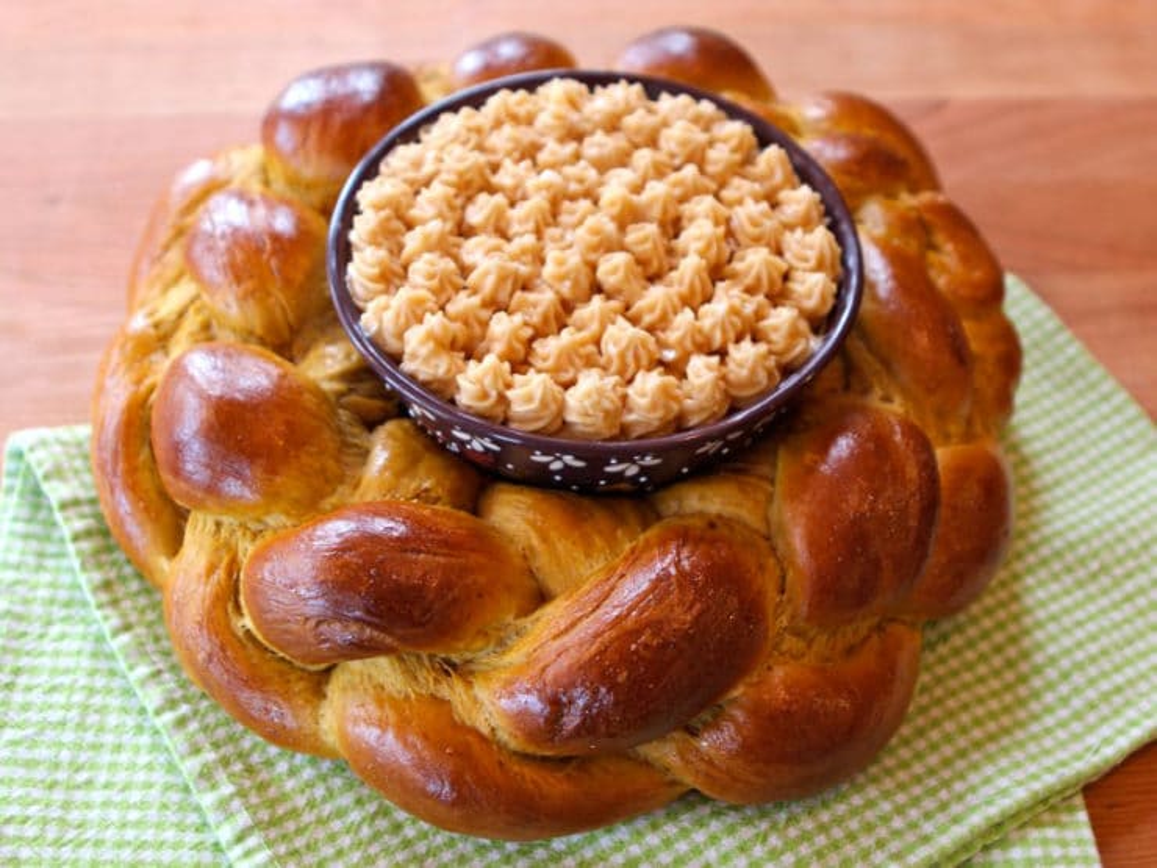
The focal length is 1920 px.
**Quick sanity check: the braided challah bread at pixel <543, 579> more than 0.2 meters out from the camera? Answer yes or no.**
Yes.

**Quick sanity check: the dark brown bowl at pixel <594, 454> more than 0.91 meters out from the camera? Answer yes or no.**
No.

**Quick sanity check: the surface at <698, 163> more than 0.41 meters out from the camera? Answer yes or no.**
Yes.

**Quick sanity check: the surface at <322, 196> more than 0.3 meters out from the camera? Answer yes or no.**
Yes.

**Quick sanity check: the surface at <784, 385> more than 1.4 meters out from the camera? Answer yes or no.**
No.

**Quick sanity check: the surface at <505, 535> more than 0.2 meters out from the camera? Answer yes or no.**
Yes.

